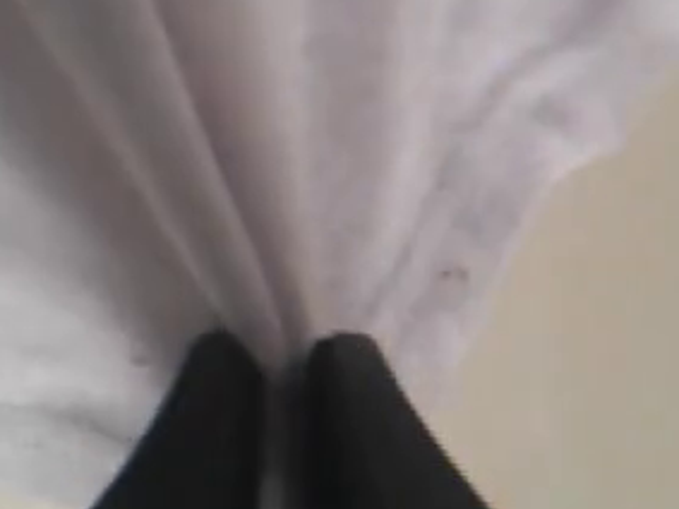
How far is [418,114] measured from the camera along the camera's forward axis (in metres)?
0.183

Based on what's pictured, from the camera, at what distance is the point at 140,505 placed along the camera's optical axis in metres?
0.086

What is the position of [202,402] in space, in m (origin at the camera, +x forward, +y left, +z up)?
(0.101, 0.012, -0.012)

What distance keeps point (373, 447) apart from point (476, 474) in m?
0.145

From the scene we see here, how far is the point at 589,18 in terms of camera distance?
0.625ft

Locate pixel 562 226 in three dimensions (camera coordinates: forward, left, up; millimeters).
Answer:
(217, -40, 5)

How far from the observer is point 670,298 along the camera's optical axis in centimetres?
23.9

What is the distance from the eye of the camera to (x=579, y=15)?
0.622 feet

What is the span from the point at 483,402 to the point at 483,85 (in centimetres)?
6.8

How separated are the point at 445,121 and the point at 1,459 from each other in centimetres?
8.7

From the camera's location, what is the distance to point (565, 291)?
226mm

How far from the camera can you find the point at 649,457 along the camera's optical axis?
25.7 cm

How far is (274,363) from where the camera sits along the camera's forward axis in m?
0.111

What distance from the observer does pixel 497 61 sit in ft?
0.617

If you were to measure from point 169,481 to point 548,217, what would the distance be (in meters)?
0.137

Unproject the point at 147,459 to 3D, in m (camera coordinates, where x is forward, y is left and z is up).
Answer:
(0.093, 0.015, -0.016)
